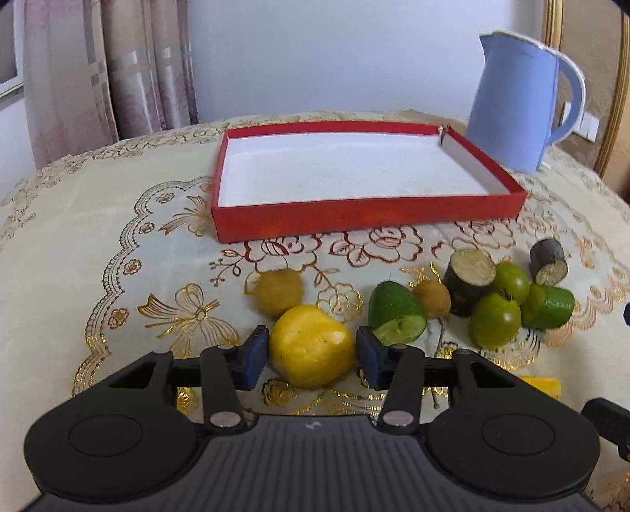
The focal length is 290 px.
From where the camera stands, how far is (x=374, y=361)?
10.5cm

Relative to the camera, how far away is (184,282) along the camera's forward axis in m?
0.197

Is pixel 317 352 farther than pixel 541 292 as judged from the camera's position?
No

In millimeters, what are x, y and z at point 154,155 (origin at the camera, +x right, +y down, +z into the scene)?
(-229, -153, 361)

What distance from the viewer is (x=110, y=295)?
18.4cm

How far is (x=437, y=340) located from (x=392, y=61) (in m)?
1.018

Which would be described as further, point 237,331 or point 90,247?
point 90,247

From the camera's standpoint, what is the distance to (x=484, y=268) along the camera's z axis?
0.551ft

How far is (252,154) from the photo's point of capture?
1.121 feet

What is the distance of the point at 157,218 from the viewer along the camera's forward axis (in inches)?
10.00

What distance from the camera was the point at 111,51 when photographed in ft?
1.581

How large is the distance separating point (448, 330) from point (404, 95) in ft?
3.317

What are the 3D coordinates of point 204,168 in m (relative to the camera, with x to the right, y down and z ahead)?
(-0.131, -0.113, 0.326)

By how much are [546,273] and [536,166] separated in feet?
1.096

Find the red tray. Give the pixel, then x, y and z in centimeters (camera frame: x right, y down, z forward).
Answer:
(354, 225), at (3.4, -3.0, 23.6)

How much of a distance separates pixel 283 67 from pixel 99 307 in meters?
1.059

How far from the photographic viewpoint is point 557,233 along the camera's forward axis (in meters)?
0.255

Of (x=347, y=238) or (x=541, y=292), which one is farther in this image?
(x=347, y=238)

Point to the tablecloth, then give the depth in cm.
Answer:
(79,236), 23.4 cm
